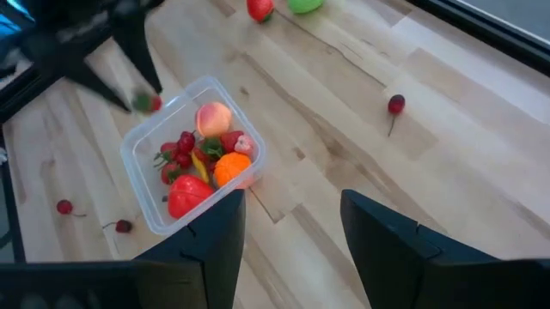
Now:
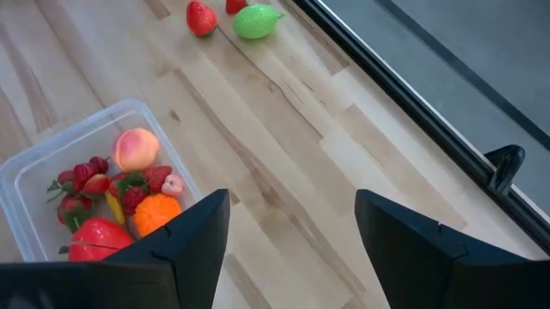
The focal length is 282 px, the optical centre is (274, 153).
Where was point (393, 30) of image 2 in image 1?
out of view
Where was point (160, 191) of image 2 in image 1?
[233, 150]
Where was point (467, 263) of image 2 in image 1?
on the gripper
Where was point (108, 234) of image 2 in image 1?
[196, 187]
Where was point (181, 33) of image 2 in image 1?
[245, 23]
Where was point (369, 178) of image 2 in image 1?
[443, 119]
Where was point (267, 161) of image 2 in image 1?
[330, 117]
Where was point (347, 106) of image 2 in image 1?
[411, 52]
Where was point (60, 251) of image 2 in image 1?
[163, 200]
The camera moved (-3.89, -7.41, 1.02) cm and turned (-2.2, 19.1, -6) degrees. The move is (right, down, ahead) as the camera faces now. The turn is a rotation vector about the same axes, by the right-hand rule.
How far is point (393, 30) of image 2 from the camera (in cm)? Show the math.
Same point in image 1: out of view, so can't triangulate
Depth ≈ 157.0 cm
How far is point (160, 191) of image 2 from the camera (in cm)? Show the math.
Same point in image 1: (233, 150)
Lens distortion: small
Corrected for the turn = (233, 150) rotated by (2.2, -19.1, 6) degrees = (129, 128)
Disparity in y = 128 - 191 = -63 px
Pixels from centre = 128 - 153 = -25 px
Depth = (focal length · move down - pixels from centre · move ahead) / disparity = (282 · (-7.41) - (-25) · 1.02) / (-63) = (-2089.62 - (-25.5)) / (-63) = -2064.12 / (-63) = 32.8 cm
